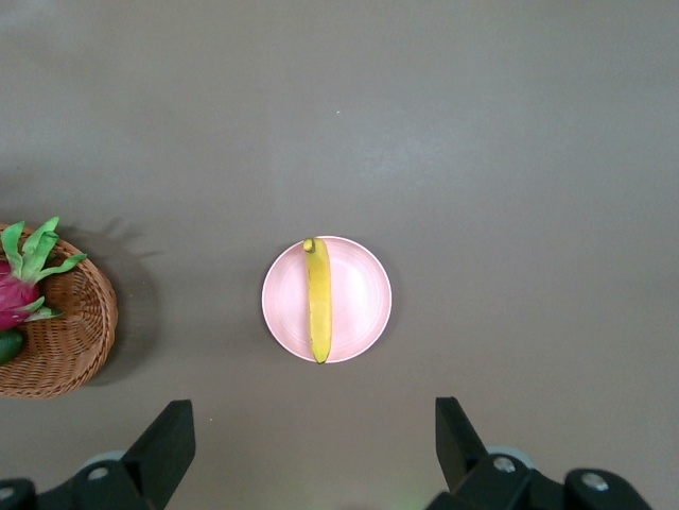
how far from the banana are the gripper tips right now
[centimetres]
44.3
